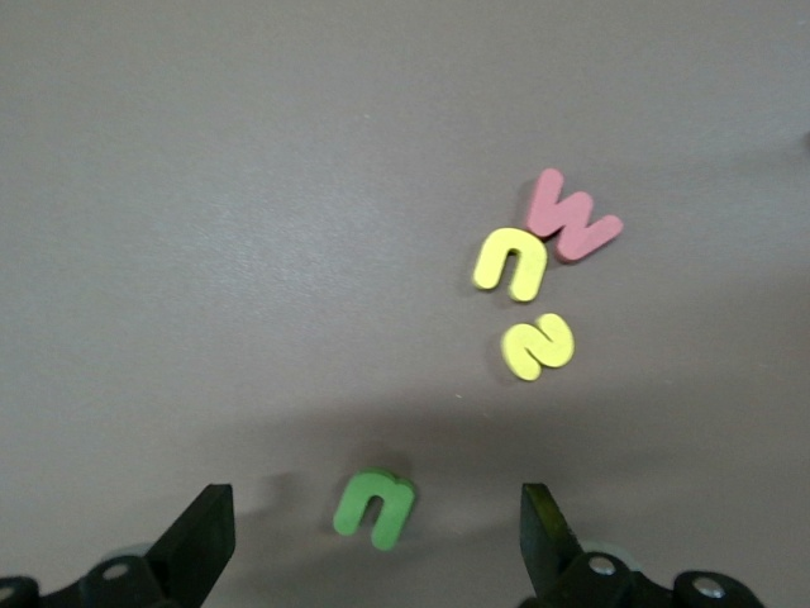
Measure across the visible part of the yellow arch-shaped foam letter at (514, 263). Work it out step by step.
Physical span ≈ 2.4 cm
Opposite edges: (479, 252), (543, 273)
Apparent span = √((543 − 479)² + (273 − 252)²) = 67 px
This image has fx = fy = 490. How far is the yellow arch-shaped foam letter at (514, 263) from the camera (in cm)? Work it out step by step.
Depth = focal length × physical span / apparent span = 490 × 2.4 / 67 = 17.6 cm
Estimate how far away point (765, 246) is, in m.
0.19
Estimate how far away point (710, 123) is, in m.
0.19
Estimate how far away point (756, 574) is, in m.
0.18
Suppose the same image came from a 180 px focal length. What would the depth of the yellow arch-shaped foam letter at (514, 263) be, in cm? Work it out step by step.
Depth = focal length × physical span / apparent span = 180 × 2.4 / 67 = 6.4 cm
